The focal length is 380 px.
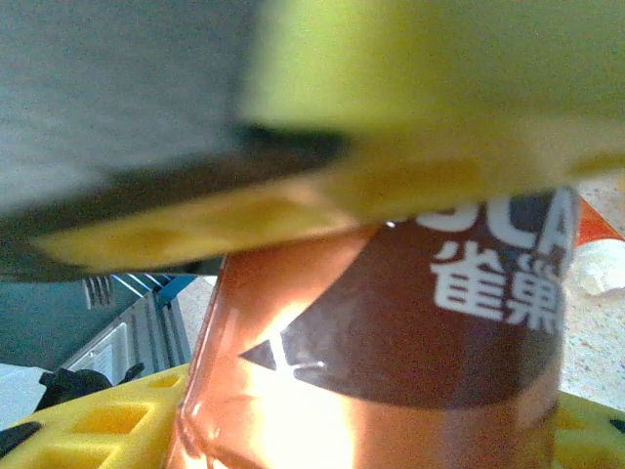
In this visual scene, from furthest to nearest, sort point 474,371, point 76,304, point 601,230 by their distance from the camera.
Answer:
point 76,304, point 601,230, point 474,371

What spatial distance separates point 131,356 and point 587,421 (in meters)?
0.621

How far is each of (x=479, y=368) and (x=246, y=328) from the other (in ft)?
0.117

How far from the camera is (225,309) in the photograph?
65 mm

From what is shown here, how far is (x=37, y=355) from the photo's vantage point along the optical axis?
2.109 feet

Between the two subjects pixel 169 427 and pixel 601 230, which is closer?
pixel 169 427

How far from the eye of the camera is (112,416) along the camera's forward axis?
71 millimetres

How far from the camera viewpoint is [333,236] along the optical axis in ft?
0.197

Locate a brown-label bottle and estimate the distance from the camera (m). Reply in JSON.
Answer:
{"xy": [390, 333], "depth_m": 0.055}

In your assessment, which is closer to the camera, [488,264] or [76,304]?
[488,264]

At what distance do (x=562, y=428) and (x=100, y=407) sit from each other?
8.1 cm

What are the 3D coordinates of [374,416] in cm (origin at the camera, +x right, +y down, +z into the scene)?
(0.8, 2.4, 5.2)

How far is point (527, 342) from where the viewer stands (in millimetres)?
58

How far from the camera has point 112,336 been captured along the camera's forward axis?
64.0 cm

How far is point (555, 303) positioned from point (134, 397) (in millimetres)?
77

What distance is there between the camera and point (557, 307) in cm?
6.2

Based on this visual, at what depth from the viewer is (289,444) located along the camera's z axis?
0.173 ft

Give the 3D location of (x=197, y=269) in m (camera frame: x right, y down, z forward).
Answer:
(-0.028, 0.007, 0.091)
